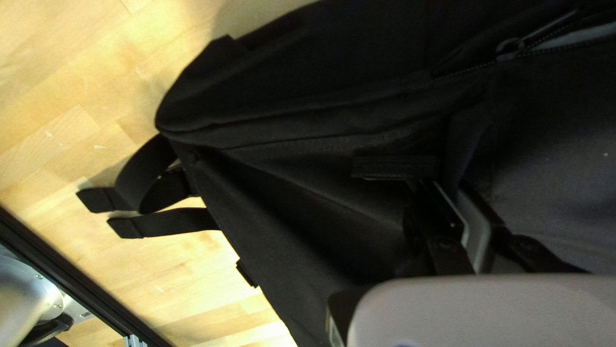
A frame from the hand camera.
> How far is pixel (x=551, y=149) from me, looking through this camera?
19.1 centimetres.
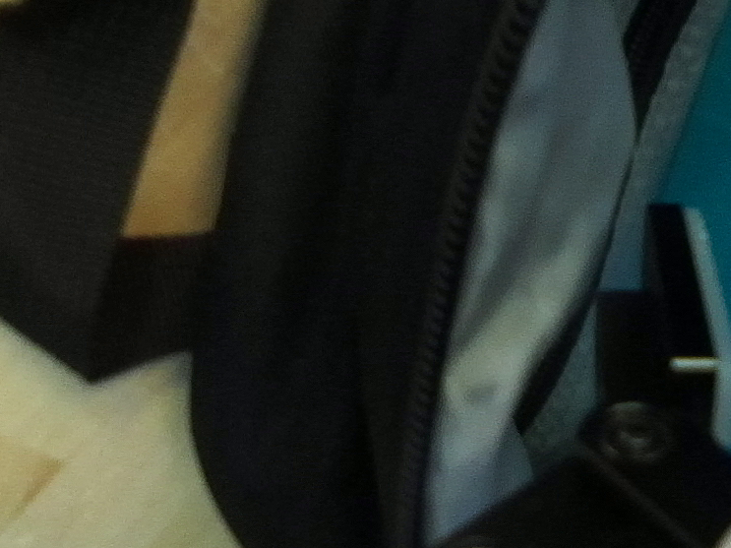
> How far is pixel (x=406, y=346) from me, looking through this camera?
14.3 centimetres.
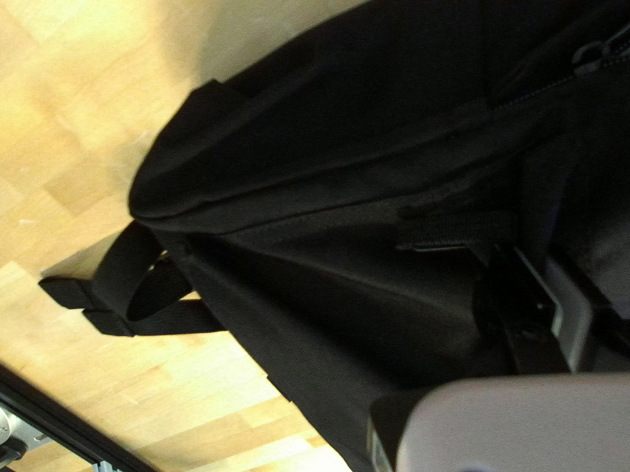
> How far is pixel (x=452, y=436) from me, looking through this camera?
7.0 centimetres.
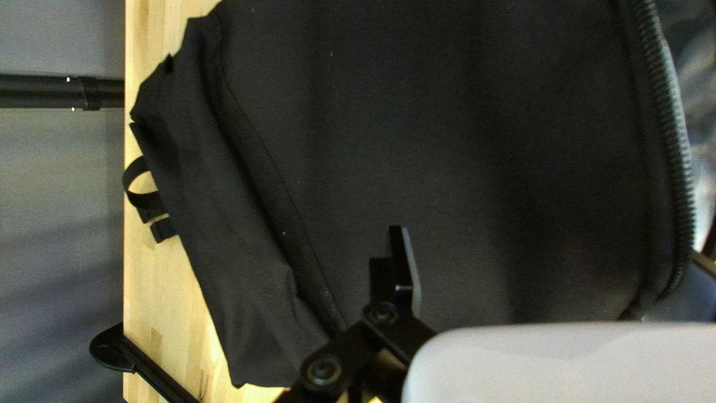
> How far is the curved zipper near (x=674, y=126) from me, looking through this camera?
15.5 centimetres.
